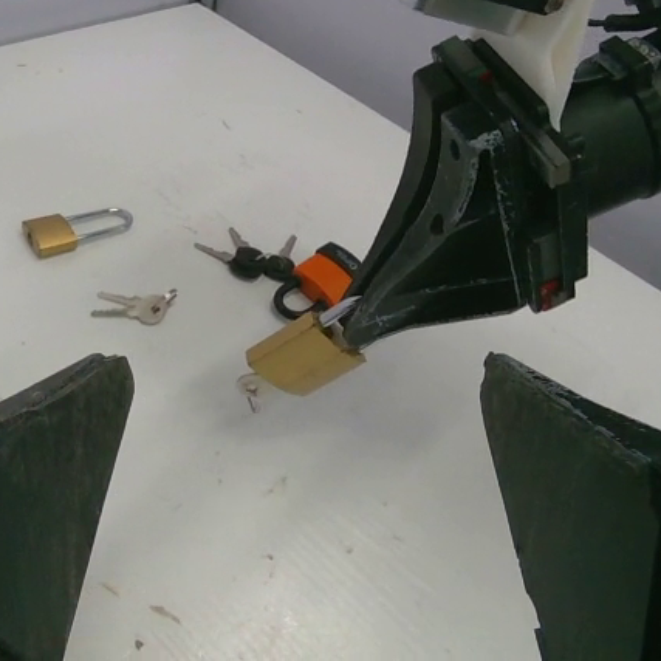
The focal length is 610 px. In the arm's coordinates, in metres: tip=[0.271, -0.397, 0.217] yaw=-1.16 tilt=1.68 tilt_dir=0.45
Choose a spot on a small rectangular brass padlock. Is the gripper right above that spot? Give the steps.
Small rectangular brass padlock: at (304, 356)
Going straight down, the gripper lands at: (195, 626)
Offset right in the image ≈ 0.025 m
Offset up in the image ≈ 0.090 m
Image right, in the arm's axes = (cos(yaw), sin(yaw)) = (cos(-1.16), sin(-1.16)) = (0.399, -0.917)
Image up, in the arm's axes = (-sin(yaw), cos(yaw)) = (0.917, 0.399)
Move = offset right · image right + offset up · image up = 0.025 · (0.399, -0.917) + 0.090 · (0.917, 0.399) = (0.093, 0.013) m
Target = tip + move = (0.271, -0.397) + (0.093, 0.013) = (0.364, -0.384) m
Length of the move = √(0.093² + 0.013²) = 0.094 m
Lined up (within 0.02 m)? 0.094 ≥ 0.02, so no
